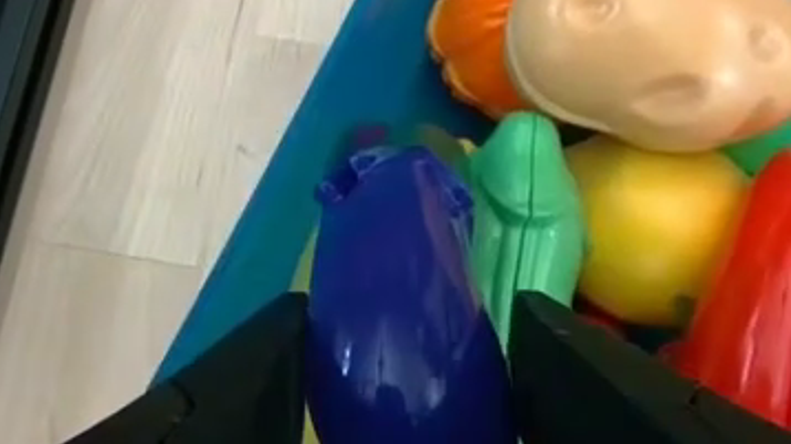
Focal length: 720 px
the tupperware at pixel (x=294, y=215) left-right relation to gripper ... left
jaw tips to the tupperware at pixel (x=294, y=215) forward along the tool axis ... 0.7 inches
